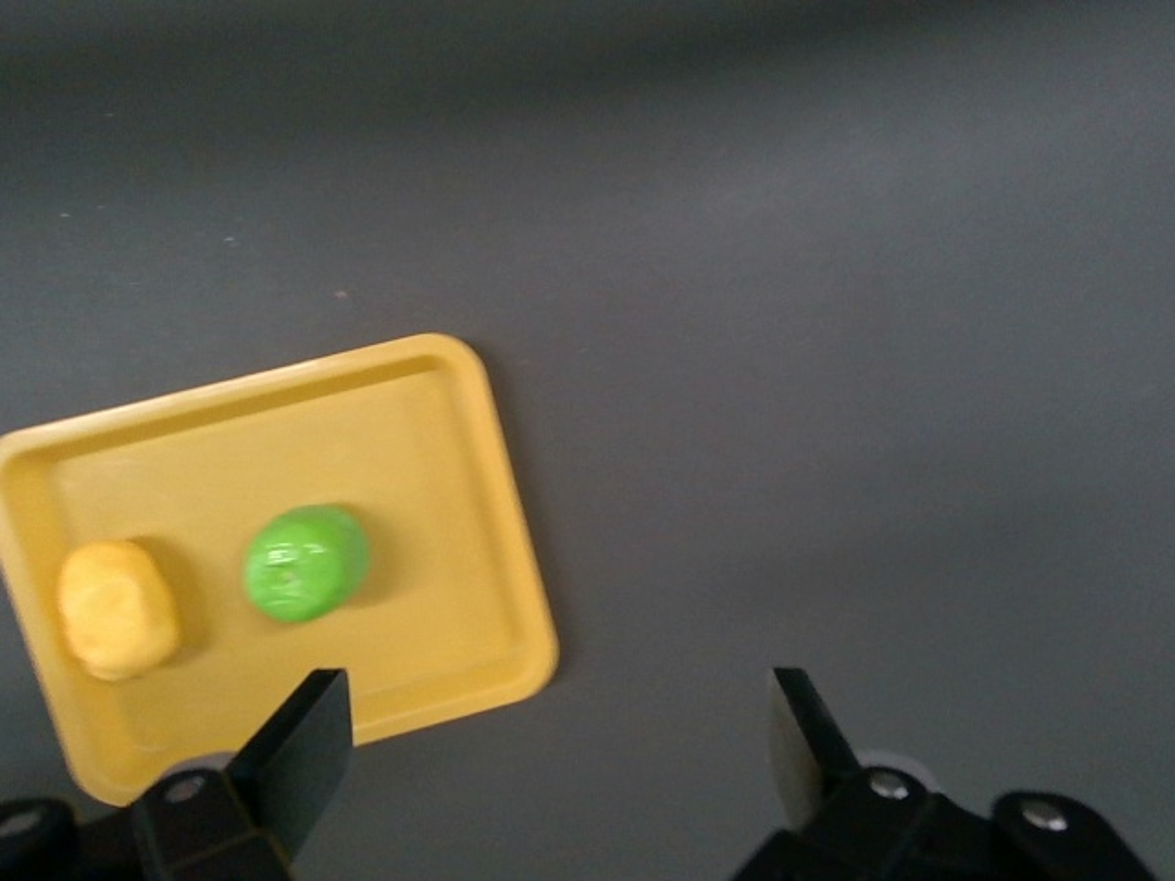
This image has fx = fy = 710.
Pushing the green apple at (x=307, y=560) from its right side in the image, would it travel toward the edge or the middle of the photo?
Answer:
the edge
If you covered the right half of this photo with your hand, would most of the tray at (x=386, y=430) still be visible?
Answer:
yes
